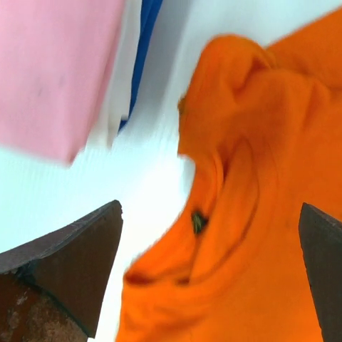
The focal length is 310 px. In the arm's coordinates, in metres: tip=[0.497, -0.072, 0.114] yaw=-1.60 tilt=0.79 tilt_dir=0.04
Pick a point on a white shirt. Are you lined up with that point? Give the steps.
White shirt: at (122, 79)
Where the gripper would land if lowered vertically: (218, 184)
Error right in the picture ~ -0.053 m
Error up in the picture ~ 0.067 m
Picture right, in the arm's axes = (cos(yaw), sin(yaw)) = (cos(-1.60), sin(-1.60)) = (-0.029, -1.000)
Picture up, in the arm's axes = (-sin(yaw), cos(yaw)) = (1.000, -0.029)
Move = error right * picture right + error up * picture up = -0.053 * (-0.029, -1.000) + 0.067 * (1.000, -0.029) = (0.069, 0.051) m
Goal = tip + move = (0.497, -0.072) + (0.069, 0.051) = (0.566, -0.021) m
Distance to move = sqrt(0.069**2 + 0.051**2) = 0.086 m
Lined up (within 0.02 m)? 0.086 >= 0.02, so no
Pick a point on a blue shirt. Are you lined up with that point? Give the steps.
Blue shirt: at (146, 43)
Where the gripper would land if lowered vertically: (218, 184)
Error right in the picture ~ -0.055 m
Error up in the picture ~ 0.105 m
Picture right, in the arm's axes = (cos(yaw), sin(yaw)) = (cos(-1.60), sin(-1.60)) = (-0.029, -1.000)
Picture up, in the arm's axes = (-sin(yaw), cos(yaw)) = (1.000, -0.029)
Move = error right * picture right + error up * picture up = -0.055 * (-0.029, -1.000) + 0.105 * (1.000, -0.029) = (0.107, 0.052) m
Goal = tip + move = (0.497, -0.072) + (0.107, 0.052) = (0.604, -0.020) m
Distance to move = sqrt(0.107**2 + 0.052**2) = 0.119 m
Lined up (within 0.02 m)? 0.119 >= 0.02, so no
